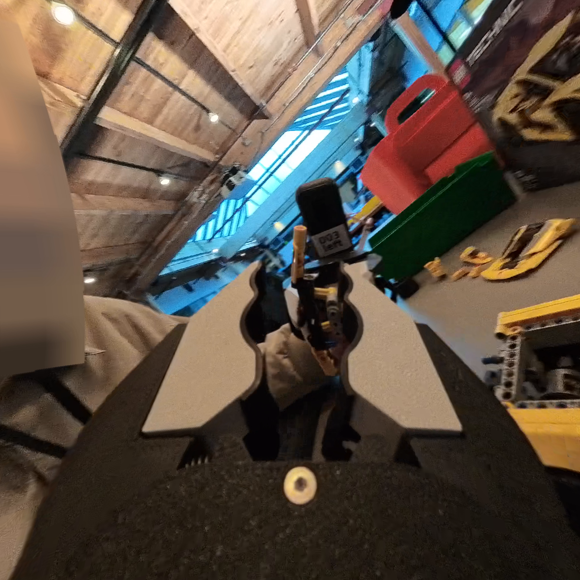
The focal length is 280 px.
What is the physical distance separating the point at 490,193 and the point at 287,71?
553.4cm

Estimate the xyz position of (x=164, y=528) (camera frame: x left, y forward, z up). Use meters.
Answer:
(0.020, 0.045, -0.039)

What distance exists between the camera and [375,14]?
437.0 centimetres

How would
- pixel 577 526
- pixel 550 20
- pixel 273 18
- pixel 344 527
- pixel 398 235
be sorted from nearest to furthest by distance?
pixel 344 527, pixel 577 526, pixel 550 20, pixel 398 235, pixel 273 18

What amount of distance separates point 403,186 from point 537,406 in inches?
28.69

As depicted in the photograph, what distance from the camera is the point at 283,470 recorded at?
0.05 metres

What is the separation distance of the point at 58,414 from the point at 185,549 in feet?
1.17

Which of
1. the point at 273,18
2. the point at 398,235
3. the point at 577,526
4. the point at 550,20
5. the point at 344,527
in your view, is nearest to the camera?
the point at 344,527

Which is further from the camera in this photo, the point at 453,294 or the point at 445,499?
the point at 453,294

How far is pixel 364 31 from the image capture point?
4452 millimetres

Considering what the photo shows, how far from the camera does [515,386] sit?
146 mm

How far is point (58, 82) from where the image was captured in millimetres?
2590

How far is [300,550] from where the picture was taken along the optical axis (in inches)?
1.63

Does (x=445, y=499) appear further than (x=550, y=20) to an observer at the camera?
No

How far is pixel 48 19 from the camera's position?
220.6 cm

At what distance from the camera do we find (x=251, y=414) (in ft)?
0.23

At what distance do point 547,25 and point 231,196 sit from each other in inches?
203.20

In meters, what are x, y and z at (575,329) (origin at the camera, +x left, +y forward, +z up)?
(-0.169, 0.153, -0.024)

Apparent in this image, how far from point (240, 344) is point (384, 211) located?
3.41 m

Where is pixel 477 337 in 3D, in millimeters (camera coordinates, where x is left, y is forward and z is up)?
(-196, 276, -50)

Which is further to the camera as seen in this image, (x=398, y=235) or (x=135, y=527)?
(x=398, y=235)

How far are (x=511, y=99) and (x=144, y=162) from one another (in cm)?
472.5

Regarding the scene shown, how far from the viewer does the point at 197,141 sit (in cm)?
462.3
